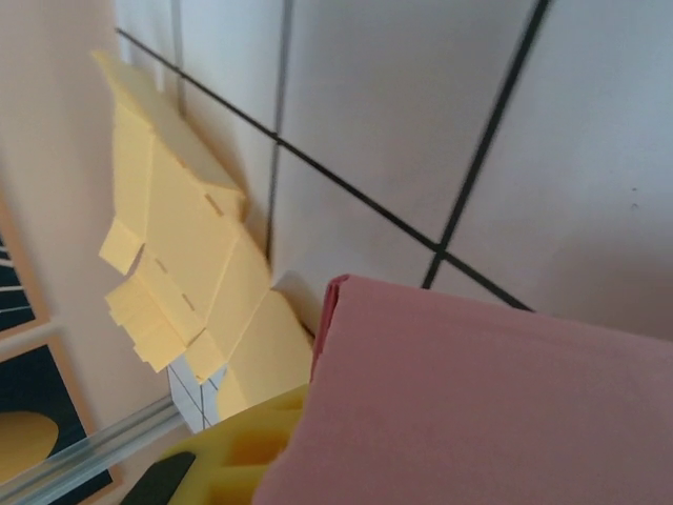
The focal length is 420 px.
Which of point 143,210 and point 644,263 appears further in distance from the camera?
point 143,210

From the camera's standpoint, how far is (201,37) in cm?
22.2

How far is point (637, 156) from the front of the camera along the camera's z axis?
0.321ft

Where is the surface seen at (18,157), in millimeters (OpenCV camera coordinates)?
(-263, -81, 342)

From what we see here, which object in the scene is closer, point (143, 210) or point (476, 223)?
point (476, 223)

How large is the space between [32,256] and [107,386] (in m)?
0.25

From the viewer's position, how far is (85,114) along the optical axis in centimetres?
35.6

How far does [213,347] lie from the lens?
0.37m

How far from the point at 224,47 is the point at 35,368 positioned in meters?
0.46

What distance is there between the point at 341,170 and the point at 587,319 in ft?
0.34

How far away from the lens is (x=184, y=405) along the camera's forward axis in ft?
1.84

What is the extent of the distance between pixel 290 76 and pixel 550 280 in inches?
5.18

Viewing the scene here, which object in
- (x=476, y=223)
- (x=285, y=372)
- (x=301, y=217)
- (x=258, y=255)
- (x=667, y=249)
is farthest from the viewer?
(x=285, y=372)

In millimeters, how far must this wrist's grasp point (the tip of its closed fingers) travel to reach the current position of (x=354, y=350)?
47

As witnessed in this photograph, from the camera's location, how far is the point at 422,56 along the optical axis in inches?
5.13

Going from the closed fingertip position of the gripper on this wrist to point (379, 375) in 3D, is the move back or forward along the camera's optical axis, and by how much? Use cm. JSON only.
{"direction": "back", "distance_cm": 4.5}

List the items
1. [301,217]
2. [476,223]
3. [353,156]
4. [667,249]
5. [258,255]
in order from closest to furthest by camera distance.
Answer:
[667,249]
[476,223]
[353,156]
[301,217]
[258,255]

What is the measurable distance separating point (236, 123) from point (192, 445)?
7.53 inches

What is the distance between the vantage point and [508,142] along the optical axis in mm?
119

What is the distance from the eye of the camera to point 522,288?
13.2 centimetres

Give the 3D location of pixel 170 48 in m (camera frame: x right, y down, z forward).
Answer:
(-0.100, -0.125, 0.251)

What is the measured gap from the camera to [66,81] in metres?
0.33

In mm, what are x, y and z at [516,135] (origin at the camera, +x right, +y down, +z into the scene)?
(52, -34, 117)

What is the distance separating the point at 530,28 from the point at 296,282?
0.540 ft

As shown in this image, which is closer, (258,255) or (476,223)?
(476,223)

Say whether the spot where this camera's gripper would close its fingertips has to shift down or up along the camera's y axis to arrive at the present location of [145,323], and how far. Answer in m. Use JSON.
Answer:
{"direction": "down", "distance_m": 0.033}

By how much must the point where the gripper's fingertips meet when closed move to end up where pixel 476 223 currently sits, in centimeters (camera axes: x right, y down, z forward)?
(4.5, -4.4, 4.3)
